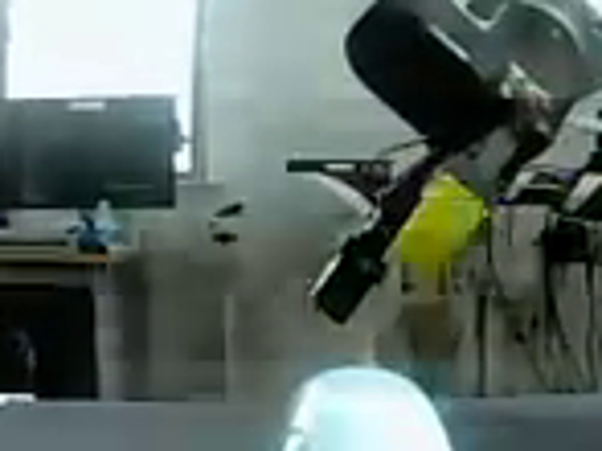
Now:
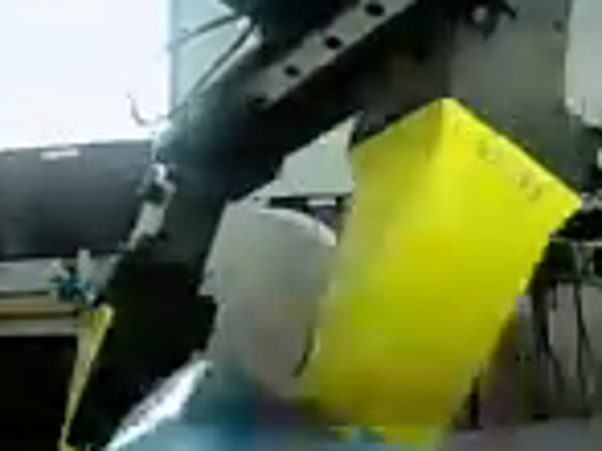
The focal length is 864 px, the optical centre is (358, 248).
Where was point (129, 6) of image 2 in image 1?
out of view
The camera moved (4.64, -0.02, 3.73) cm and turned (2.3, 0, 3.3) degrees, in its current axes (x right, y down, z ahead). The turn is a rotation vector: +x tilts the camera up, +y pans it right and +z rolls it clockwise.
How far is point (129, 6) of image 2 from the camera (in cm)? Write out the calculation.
In image 1: out of view, so can't triangulate
Depth by eye ≈ 285.7 cm
